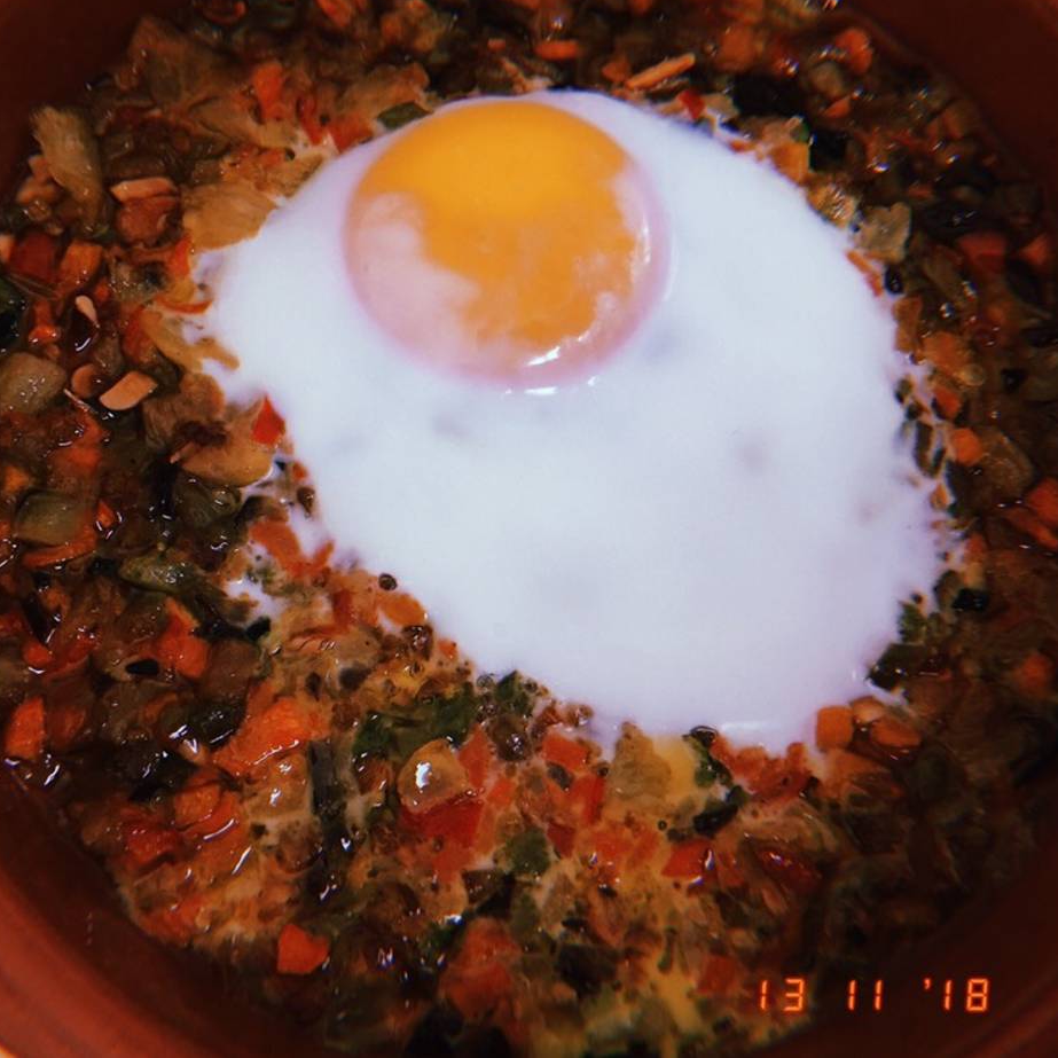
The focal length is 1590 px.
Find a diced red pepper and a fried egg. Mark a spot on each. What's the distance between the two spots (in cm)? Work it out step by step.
Diced red pepper: pixel (264, 737), depth ≈ 20.4 cm
Fried egg: pixel (596, 410), depth ≈ 20.3 cm
Offset across the image ≈ 6.0 cm
Depth offset = 20.4 - 20.3 = 0.1 cm
Total distance = √(offset across the image² + depth offset²) = √(6.0² + 0.1²) = 6.0 cm
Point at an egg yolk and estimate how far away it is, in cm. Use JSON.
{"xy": [504, 240], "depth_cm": 19.5}
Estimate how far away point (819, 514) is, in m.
0.202
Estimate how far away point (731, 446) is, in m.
0.202
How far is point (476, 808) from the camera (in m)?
0.204
